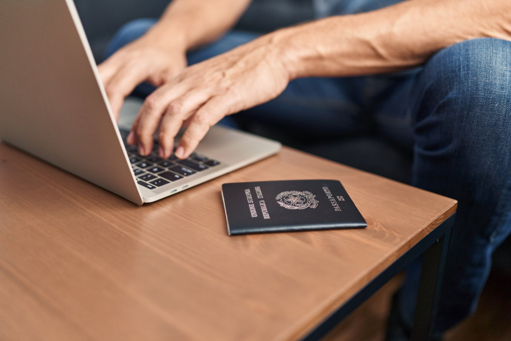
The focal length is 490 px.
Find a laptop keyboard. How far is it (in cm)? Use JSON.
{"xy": [162, 167], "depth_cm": 51.2}
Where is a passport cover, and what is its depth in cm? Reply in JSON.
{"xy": [288, 206], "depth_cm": 43.2}
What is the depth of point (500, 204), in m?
0.511
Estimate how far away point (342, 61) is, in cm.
59.2
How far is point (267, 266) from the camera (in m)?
0.377
